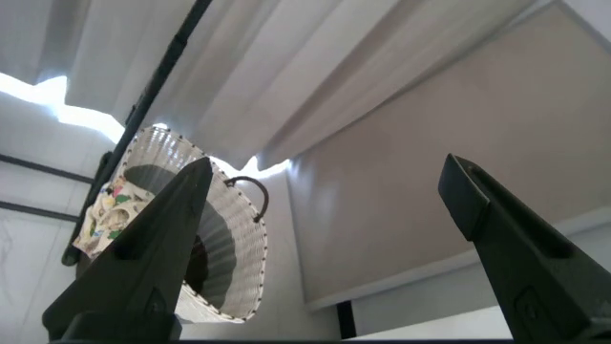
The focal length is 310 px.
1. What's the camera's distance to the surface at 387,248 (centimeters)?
About 123.9 centimeters from the camera.
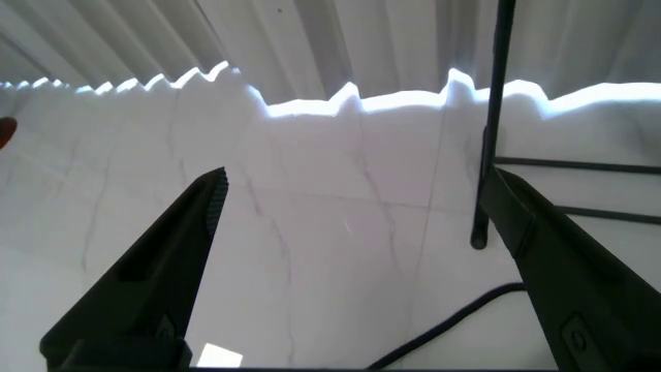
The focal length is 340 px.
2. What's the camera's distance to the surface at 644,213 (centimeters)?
About 80.4 centimeters from the camera.
